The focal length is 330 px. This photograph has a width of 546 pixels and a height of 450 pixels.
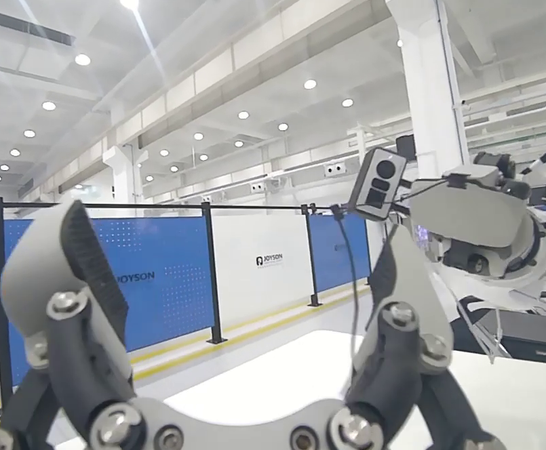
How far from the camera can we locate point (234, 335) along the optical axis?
2.84 meters

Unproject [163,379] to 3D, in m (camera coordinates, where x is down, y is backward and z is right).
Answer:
(0.995, -2.026, -0.700)

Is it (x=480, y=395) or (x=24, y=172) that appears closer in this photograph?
(x=480, y=395)

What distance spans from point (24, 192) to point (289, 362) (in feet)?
26.80

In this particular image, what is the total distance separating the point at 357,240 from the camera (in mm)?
4454

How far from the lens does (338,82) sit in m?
5.78

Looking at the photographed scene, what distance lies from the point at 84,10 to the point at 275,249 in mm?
4167

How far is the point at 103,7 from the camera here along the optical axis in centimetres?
401.0

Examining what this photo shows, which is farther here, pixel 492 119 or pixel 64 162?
pixel 64 162

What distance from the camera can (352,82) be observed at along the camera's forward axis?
5.76 meters

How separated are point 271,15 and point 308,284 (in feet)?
13.14

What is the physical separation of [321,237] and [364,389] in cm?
394.8

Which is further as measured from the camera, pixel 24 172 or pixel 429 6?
pixel 24 172

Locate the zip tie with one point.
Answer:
[355,299]

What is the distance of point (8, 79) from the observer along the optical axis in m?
4.49

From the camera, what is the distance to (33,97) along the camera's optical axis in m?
4.94

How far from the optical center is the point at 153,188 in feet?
22.26

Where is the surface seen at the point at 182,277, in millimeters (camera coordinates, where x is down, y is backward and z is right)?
(409, -2470, -693)
